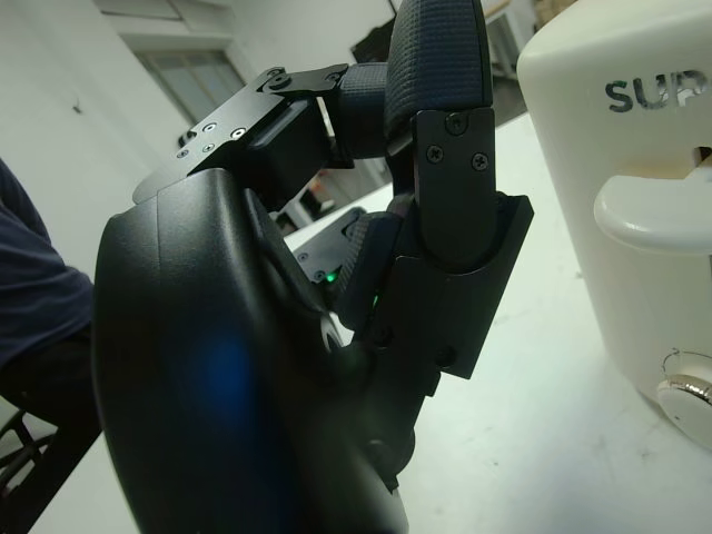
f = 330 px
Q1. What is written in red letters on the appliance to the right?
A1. The visible letters aren't red; they are silvery grey and read "SUP".

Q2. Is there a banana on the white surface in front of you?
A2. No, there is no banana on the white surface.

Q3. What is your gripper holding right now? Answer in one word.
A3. Nothing

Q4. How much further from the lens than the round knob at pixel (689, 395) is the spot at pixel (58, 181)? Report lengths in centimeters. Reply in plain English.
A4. Relative to the camera, the spot at pixel (58, 181) is deeper than the round knob at pixel (689, 395) by 198.4 centimetres.

